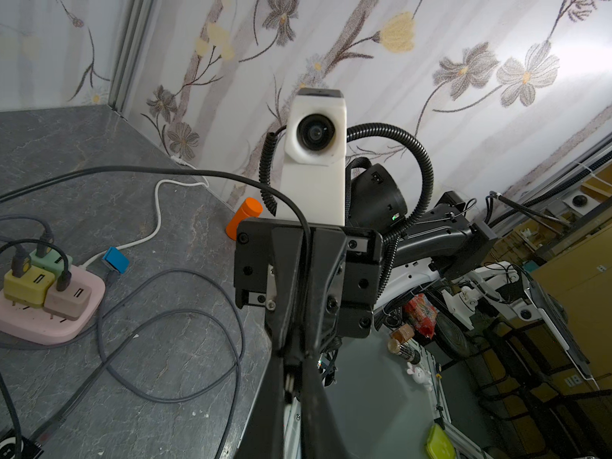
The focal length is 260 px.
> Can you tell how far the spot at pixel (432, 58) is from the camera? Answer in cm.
60.0 cm
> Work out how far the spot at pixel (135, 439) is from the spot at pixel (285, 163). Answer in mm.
398 mm
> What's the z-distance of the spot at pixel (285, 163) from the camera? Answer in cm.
15.1 cm
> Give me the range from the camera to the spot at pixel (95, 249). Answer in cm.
43.2 cm
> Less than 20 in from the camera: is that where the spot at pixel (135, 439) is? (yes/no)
Yes
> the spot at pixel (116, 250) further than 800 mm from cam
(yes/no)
No
